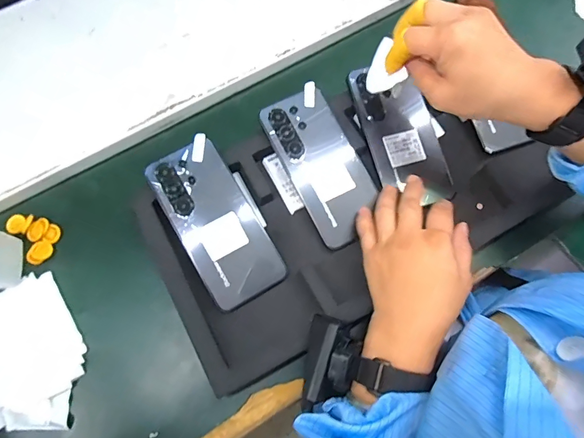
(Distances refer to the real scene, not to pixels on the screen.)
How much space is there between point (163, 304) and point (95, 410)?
11.3 centimetres

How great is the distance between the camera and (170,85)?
0.456 m

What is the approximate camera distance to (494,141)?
1.412 feet

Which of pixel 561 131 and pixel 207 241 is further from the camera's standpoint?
pixel 207 241

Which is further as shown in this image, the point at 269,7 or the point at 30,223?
the point at 269,7

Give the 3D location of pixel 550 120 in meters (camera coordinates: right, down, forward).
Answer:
(0.206, -0.079, 0.308)

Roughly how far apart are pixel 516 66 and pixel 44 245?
47.4 centimetres

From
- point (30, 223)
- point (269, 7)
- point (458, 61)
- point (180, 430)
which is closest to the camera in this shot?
point (458, 61)

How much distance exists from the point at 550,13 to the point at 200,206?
0.543 metres

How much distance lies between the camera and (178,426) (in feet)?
1.194

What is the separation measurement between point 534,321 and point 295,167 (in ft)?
0.818

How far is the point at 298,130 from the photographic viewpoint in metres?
0.415

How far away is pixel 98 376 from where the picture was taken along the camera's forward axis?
1.240ft

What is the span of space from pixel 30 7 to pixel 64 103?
0.160 m

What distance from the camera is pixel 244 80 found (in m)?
0.460

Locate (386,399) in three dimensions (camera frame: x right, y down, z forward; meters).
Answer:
(0.070, 0.134, 0.286)

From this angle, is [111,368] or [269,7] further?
[269,7]

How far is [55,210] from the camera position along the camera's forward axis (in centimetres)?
42.0

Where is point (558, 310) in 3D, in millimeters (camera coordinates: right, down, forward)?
(173, 59, 250)

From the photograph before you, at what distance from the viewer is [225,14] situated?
0.501 m

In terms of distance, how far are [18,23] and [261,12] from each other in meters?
0.312

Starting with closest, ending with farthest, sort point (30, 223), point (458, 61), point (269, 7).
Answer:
point (458, 61) < point (30, 223) < point (269, 7)

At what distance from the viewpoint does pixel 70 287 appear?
0.400 m
